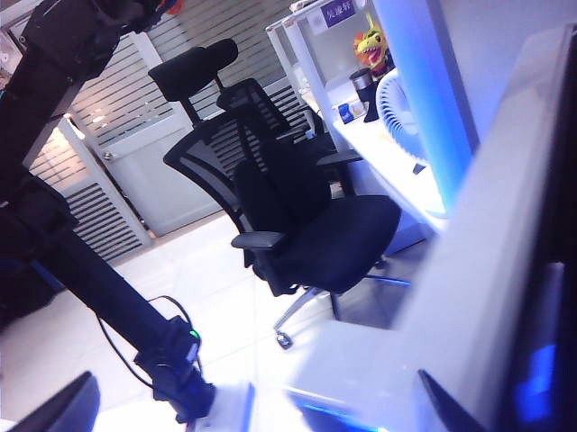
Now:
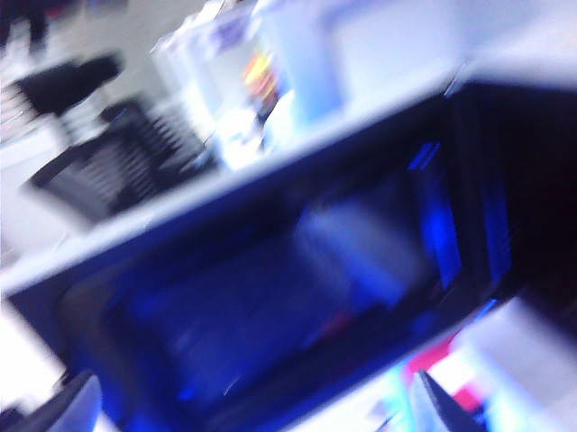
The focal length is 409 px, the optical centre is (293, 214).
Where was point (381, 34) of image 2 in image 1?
out of view
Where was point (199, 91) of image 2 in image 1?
[312, 64]
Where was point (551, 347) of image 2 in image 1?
out of view
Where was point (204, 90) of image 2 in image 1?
[316, 63]
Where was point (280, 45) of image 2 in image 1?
[393, 14]
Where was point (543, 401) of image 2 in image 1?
out of view
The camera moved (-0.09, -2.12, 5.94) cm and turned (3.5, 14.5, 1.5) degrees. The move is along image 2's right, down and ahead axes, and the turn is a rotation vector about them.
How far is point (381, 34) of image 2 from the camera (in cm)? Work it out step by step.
In image 1: out of view, so can't triangulate
Depth: about 46.4 cm
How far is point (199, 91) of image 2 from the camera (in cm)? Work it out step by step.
In image 1: (312, 64)
Lens distortion: small
Without the rotation = (312, 64) rotated by (-3.5, -14.5, -1.5) degrees = (204, 90)
Shift in x = 204 - 199 = 5 px, too small to triangulate
Depth: about 127.9 cm
